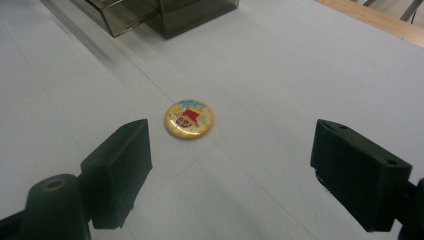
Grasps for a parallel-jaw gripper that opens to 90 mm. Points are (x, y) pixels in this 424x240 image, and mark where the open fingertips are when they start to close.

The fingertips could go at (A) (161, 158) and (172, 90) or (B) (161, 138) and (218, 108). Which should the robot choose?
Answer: B

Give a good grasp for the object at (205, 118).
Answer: [[159, 131], [217, 110]]

